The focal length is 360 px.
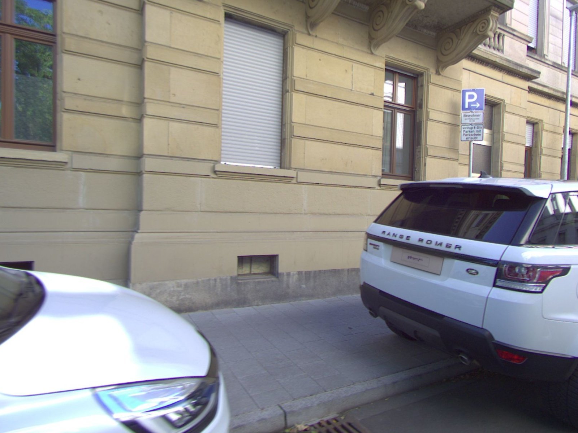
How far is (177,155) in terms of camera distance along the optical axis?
4.67 meters

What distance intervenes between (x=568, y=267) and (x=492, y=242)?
1.76 feet

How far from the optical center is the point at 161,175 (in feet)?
15.1

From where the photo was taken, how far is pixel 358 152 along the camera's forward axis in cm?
611

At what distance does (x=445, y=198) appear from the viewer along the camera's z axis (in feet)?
9.47

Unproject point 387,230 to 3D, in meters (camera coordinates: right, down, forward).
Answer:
(0.87, 0.12, 3.16)

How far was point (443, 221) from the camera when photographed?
278cm

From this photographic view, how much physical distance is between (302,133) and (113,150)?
8.74ft

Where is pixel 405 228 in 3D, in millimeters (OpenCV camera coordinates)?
(990, 96, 3038)

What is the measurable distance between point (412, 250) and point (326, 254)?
287cm

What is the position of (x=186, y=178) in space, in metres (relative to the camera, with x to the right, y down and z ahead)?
(-1.37, -0.49, 4.74)

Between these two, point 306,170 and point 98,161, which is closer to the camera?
point 98,161

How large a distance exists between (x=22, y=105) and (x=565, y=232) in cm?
585

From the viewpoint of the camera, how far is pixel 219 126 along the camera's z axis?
5122 mm

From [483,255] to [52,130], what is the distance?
4.88 metres

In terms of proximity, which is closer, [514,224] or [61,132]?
[514,224]

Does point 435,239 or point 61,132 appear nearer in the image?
point 435,239

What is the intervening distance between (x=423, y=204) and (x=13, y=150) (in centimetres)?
442

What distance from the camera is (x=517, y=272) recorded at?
93.8 inches

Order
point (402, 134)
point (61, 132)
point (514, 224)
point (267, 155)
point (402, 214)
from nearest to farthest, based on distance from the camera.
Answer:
point (514, 224), point (402, 214), point (61, 132), point (267, 155), point (402, 134)

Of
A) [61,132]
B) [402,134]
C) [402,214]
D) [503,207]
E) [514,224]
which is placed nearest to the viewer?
[514,224]

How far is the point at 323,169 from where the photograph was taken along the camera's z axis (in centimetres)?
578

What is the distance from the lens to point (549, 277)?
7.69ft
